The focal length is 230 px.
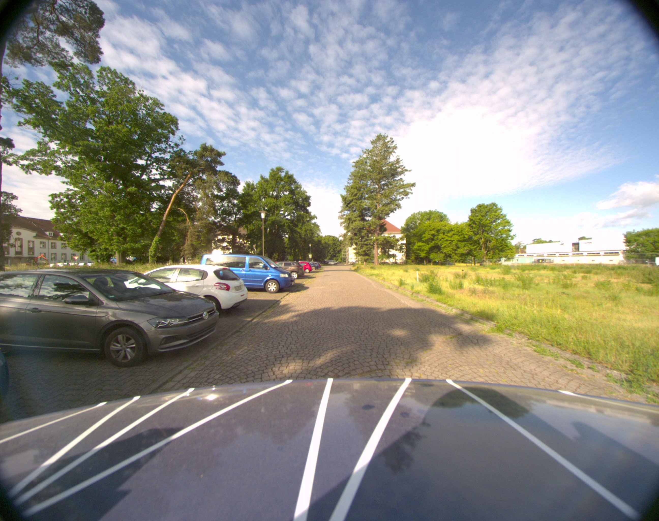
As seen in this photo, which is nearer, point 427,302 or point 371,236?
point 427,302

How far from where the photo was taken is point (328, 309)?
26.6 ft

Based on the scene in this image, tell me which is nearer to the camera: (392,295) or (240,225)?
(392,295)

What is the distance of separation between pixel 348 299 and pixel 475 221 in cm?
3956

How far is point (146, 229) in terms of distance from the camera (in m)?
36.8

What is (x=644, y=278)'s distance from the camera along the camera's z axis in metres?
12.6

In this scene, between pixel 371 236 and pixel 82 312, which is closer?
pixel 82 312

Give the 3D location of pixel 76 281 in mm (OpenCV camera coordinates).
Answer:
(-4392, 315, 3995)

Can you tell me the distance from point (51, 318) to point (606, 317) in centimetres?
1243

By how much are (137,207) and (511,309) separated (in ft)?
141

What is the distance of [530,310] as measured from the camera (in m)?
7.29

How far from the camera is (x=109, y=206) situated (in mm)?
30293

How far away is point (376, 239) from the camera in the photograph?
48.8 meters

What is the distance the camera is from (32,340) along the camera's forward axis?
11.3 ft

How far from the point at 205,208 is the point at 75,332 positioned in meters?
36.1

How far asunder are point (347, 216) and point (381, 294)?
141 ft

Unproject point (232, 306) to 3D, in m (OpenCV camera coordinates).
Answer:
(-2.82, 1.23, 6.62)

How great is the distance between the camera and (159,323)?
3.63 metres

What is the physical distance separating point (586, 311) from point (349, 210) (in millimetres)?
48655

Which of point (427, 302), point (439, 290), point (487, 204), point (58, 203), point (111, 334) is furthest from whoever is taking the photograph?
point (58, 203)

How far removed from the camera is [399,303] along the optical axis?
9.43m

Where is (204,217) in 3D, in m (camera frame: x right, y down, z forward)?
(-20.04, -7.25, 36.61)

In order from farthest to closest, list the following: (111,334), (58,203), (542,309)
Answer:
(58,203) → (542,309) → (111,334)
